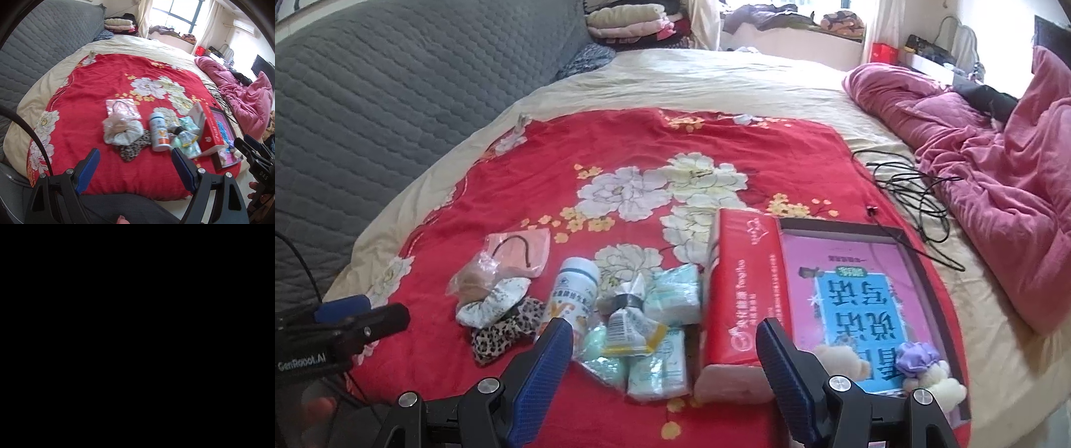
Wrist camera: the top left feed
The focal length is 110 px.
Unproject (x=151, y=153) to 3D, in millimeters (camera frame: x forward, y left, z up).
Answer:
(272, -39, -88)

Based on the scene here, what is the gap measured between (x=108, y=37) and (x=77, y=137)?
1.39m

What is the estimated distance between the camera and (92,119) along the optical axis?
0.30 meters

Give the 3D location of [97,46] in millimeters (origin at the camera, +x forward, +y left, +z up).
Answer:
(726, 342, 658)

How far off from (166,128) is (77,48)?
101.4 cm

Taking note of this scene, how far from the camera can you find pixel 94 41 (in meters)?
0.91

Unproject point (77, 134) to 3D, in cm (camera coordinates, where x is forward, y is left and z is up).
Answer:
(25.6, 16.4, -3.7)

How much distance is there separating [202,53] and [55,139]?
3439mm

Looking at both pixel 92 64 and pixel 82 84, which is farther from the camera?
pixel 92 64

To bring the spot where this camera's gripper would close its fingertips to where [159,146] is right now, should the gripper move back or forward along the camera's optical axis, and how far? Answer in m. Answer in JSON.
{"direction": "forward", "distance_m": 0.128}

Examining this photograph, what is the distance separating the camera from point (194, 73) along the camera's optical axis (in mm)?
791

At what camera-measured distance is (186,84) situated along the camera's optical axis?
0.58m

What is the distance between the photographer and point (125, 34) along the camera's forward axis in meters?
1.35

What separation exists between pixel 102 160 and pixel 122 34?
6.276 ft

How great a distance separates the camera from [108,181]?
0.21 metres

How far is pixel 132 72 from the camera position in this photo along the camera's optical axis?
52.2cm

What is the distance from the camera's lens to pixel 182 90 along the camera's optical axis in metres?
0.51

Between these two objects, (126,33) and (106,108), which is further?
(126,33)

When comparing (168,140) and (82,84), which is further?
(82,84)

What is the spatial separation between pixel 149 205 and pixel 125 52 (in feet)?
3.01

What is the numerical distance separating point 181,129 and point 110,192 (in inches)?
10.44

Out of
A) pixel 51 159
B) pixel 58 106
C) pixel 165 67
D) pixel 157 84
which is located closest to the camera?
pixel 51 159

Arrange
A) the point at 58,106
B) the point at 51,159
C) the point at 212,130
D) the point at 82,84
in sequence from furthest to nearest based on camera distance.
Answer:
1. the point at 82,84
2. the point at 58,106
3. the point at 212,130
4. the point at 51,159

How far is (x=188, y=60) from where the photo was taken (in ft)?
3.40

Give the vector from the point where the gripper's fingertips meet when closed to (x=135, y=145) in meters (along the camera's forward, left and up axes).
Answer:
(0.122, 0.002, -0.024)

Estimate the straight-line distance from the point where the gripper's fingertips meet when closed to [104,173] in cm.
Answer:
14.7

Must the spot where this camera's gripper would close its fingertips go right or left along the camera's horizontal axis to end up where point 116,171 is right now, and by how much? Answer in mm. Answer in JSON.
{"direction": "left", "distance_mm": 47}
